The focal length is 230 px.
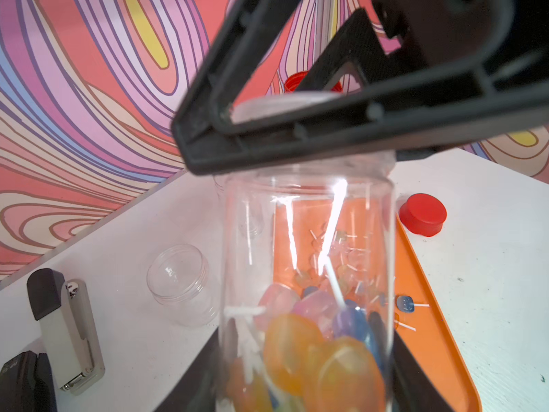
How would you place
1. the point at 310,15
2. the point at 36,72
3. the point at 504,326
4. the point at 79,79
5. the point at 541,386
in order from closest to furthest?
the point at 541,386 < the point at 504,326 < the point at 36,72 < the point at 79,79 < the point at 310,15

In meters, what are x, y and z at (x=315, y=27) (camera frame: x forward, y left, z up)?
(0.639, -0.119, 0.473)

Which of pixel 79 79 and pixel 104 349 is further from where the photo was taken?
pixel 79 79

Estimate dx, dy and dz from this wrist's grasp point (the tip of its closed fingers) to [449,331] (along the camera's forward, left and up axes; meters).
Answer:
(0.182, -0.215, -0.100)

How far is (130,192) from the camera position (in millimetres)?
495

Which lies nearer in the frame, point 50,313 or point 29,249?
point 50,313

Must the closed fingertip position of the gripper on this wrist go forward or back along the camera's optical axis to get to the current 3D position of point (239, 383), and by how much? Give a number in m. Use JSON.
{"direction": "back", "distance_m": 0.028}

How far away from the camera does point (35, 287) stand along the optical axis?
0.31 m

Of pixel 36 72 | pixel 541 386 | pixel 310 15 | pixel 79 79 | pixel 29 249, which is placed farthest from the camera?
pixel 310 15

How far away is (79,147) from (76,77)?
100 mm

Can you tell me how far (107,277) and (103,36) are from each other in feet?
1.12

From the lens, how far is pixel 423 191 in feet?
1.43

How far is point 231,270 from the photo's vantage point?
3.13 inches

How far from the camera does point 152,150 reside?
48.7 centimetres

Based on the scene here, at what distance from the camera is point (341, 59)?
0.10 m

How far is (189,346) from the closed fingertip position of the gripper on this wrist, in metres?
0.27

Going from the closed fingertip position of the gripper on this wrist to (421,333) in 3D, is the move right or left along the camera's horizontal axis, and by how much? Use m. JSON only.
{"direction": "right", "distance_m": 0.185}

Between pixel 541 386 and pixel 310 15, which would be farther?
pixel 310 15

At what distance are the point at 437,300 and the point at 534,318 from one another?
124mm

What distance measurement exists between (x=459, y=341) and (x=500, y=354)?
47 millimetres

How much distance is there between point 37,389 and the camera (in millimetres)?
272

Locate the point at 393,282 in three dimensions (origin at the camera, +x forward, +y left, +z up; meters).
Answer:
(0.324, -0.174, -0.104)

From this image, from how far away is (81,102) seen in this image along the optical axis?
14.89 inches

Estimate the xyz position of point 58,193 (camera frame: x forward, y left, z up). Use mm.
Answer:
(410, 357, 20)

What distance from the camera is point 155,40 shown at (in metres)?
0.41

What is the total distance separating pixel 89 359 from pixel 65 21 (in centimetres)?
40.6

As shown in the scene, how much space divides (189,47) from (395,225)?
487 millimetres
